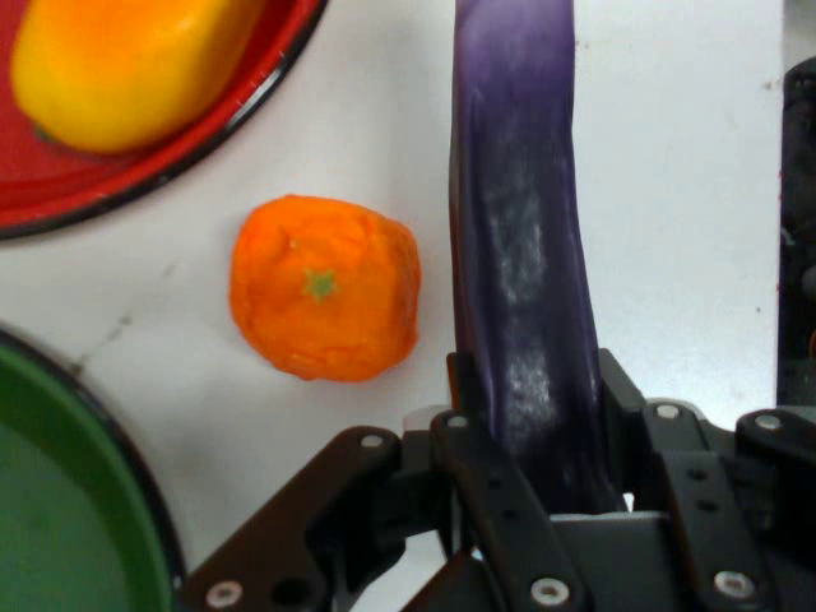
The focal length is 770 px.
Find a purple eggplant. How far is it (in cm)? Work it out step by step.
Pixel: (525, 325)
Edges: (454, 263), (581, 251)
Size in pixels = √((581 - 454)² + (263 - 251)²) = 128 px
True size ≈ 3.1 cm
Distance = focal length · true size / size in pixels = 770 · 3.1 / 128 = 18.6 cm
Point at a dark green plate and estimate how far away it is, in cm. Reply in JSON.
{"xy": [89, 545], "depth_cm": 26.1}
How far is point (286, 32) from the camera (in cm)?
24.6
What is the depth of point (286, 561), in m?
0.109
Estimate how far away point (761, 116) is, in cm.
28.5
